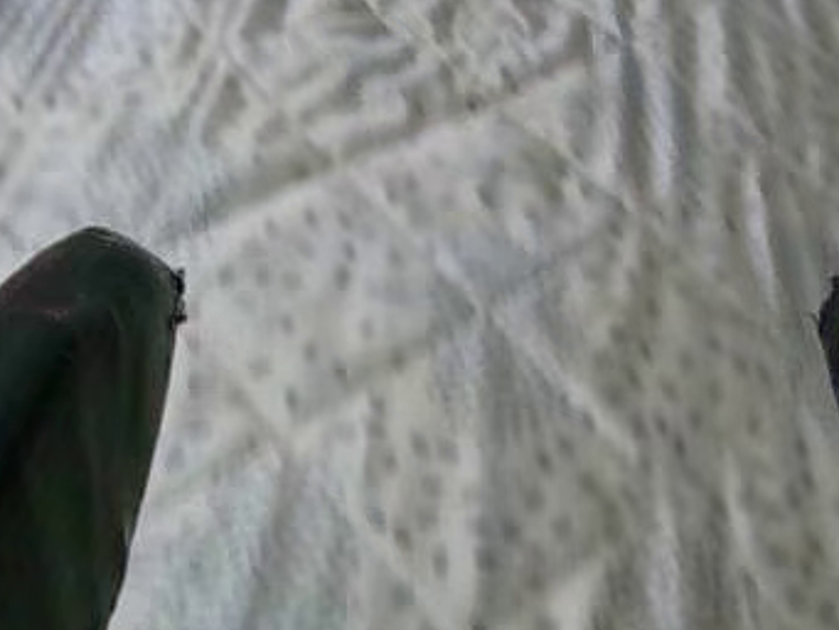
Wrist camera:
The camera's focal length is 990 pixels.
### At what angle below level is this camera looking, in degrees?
53

